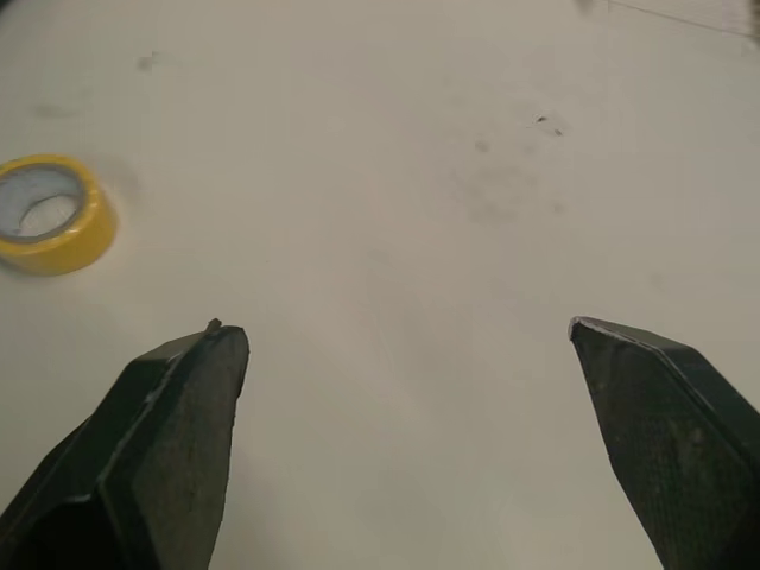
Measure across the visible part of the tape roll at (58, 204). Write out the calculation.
True span ≈ 4.8 cm
Opposite edges: (58, 156), (58, 273)
Apparent span = 273 − 156 = 117 px
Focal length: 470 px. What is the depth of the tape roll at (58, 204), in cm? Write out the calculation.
Depth = focal length × true span / apparent span = 470 × 4.8 / 117 = 19.3 cm
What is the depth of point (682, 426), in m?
0.07
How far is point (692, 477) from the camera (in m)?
0.06
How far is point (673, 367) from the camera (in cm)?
6.9
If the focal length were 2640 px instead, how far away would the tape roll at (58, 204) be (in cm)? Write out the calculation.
Depth = focal length × true span / apparent span = 2640 × 4.8 / 117 = 108.3 cm
